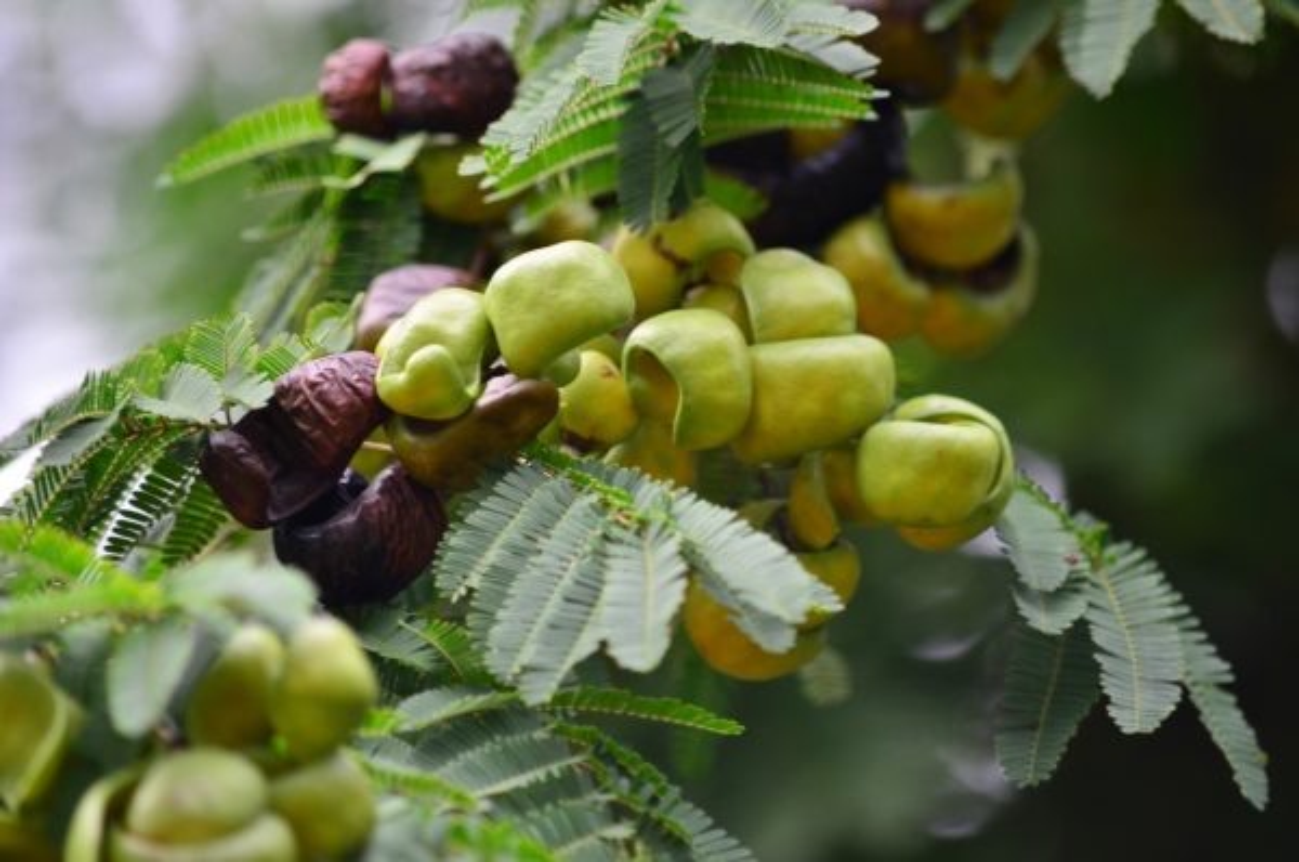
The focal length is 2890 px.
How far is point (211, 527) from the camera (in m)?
0.56
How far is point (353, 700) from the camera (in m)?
0.43
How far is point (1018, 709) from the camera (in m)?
0.57
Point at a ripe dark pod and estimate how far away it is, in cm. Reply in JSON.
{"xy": [295, 440], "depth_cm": 52.8}
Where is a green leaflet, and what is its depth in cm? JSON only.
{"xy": [252, 139], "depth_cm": 65.4}
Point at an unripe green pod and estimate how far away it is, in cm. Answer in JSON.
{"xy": [815, 395], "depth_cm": 53.9}
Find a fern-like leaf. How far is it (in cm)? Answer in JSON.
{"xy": [1222, 709], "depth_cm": 57.6}
